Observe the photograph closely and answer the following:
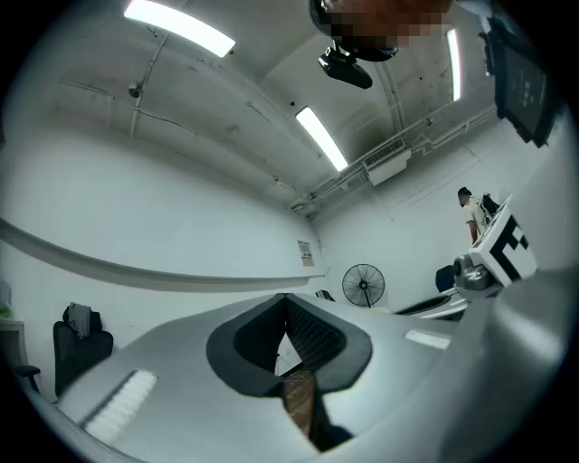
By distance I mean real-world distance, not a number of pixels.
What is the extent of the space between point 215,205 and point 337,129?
8.124ft

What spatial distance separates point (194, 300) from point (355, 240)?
318.3 cm

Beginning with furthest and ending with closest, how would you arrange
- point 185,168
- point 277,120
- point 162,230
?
point 277,120
point 185,168
point 162,230

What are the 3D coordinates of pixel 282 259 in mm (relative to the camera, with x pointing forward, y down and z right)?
(2286, 506, -98)

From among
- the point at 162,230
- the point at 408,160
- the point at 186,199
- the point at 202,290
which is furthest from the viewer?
the point at 408,160

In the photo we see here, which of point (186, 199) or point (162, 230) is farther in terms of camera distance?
point (186, 199)

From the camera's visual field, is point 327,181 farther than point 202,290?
Yes

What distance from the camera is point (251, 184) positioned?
2473mm

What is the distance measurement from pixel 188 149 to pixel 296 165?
1.888 m

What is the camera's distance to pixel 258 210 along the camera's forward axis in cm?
239.8

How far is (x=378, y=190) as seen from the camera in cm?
288.0

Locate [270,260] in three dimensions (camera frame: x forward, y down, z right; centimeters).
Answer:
(206.3, 47.2, -28.4)

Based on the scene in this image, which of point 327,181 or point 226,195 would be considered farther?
point 327,181

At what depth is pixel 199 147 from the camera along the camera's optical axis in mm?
1611

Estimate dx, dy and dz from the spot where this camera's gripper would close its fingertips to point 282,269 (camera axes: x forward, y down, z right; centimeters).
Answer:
(206.7, 59.5, -10.2)

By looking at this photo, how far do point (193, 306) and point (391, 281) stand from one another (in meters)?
3.338

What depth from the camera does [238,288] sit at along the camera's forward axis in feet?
5.360

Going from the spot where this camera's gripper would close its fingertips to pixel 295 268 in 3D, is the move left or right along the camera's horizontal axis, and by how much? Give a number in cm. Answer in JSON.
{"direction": "right", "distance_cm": 11.8}

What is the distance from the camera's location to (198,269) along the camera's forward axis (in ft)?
4.054

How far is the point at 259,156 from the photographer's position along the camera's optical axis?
2.237m

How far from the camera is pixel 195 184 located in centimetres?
162.3

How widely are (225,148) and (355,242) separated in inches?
123.62

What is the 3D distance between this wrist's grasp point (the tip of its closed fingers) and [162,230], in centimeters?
162.7

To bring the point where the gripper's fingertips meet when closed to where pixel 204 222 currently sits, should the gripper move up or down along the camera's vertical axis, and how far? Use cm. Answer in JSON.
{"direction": "up", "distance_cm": 14.4}

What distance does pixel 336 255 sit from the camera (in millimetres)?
3209

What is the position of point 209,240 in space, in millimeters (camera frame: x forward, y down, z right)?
(1480, 115, -932)

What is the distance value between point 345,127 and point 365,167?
2.837 ft
